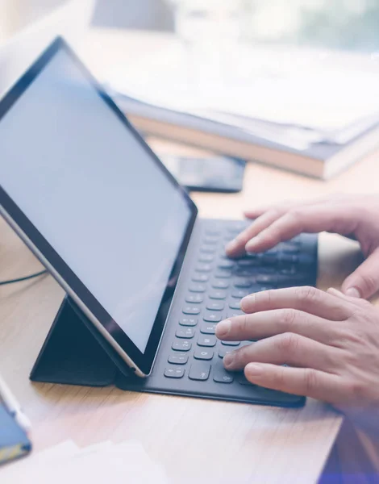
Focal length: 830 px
The black keyboard at pixel x=216, y=304 lies at a distance from the dark device on desk at pixel x=206, y=173 of about 23.4 cm.
The nearer to the camera, of the keyboard case at pixel x=107, y=366 and the dark device on desk at pixel x=206, y=173, is the keyboard case.
Pixel x=270, y=237 and pixel x=72, y=235 differ in depth, and the closer of them is pixel x=72, y=235.
The straight-line distance between the keyboard case at pixel x=107, y=366 and pixel x=333, y=71 is 52.7 cm.
